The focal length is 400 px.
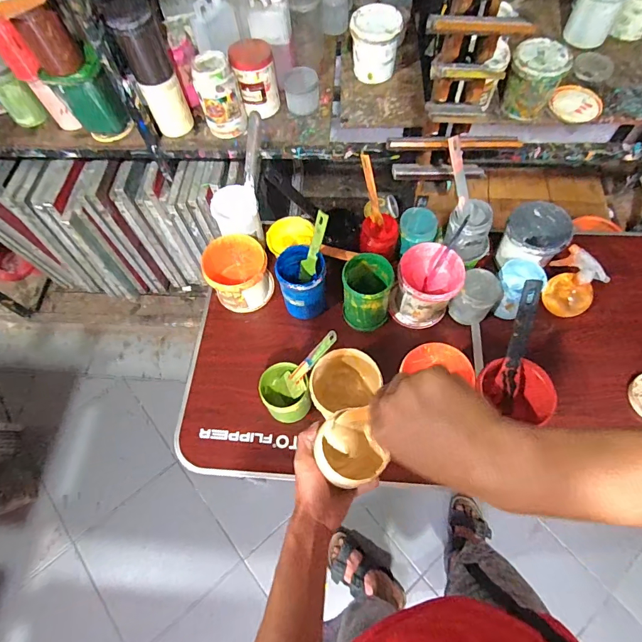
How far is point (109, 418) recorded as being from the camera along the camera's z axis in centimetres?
153.0

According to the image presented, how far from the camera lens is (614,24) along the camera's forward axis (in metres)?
1.100

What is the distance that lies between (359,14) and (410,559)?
61.61 inches

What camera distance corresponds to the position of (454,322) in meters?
0.864

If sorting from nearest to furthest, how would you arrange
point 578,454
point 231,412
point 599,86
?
point 578,454 → point 231,412 → point 599,86

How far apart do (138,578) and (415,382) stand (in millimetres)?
1421

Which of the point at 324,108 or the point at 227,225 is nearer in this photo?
the point at 227,225

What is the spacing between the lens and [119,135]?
1054mm

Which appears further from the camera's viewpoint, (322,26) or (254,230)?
(322,26)

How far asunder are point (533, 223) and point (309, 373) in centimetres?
59.7

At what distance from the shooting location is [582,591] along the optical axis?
1.172m

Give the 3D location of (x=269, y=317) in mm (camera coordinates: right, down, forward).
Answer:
(-116, -8, 912)

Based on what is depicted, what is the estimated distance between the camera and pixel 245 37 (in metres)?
0.989

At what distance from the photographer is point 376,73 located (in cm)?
105.3

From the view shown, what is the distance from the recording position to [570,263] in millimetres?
767

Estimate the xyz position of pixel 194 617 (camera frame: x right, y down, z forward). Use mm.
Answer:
(-387, 912, 1233)

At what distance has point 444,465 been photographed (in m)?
0.276

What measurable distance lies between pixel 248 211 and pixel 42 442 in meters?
1.282

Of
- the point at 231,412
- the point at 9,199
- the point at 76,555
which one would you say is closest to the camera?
the point at 231,412

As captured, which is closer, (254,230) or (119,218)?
(254,230)

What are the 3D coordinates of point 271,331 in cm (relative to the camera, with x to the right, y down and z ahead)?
(-11.0, 2.3, 90.3)

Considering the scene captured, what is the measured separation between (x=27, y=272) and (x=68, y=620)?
1.322 meters

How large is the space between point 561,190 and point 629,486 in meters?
1.821
